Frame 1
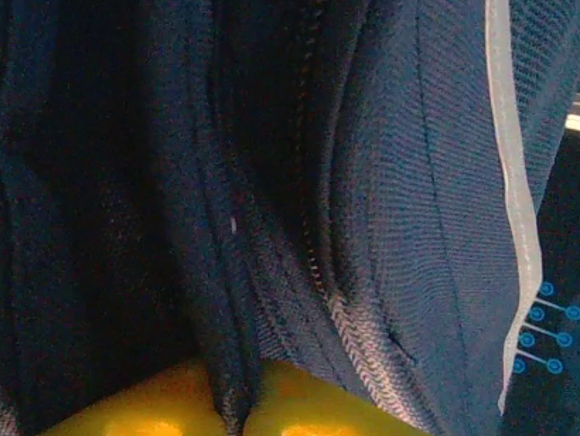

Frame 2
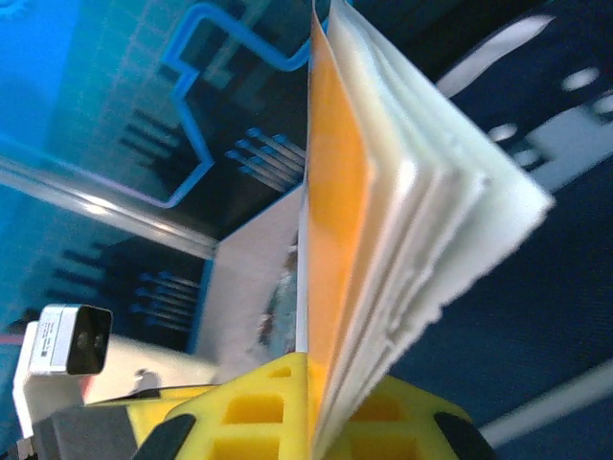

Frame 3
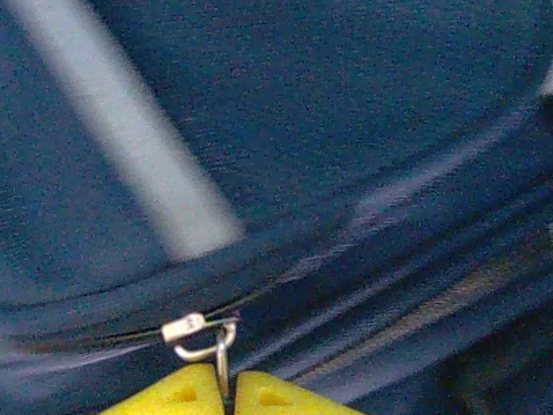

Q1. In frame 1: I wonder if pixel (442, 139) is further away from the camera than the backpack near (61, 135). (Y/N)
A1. Y.

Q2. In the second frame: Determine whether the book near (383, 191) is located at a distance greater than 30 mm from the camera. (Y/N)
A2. Y.

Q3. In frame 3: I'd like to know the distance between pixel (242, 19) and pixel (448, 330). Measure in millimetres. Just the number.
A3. 92

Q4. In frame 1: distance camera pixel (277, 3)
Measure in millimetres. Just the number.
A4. 85

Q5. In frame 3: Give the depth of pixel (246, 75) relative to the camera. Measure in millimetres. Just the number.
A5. 113

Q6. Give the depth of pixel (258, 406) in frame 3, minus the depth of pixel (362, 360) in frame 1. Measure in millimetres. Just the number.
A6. -35

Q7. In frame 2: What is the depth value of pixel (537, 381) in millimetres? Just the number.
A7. 200

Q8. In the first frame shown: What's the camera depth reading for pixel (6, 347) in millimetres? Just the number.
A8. 87

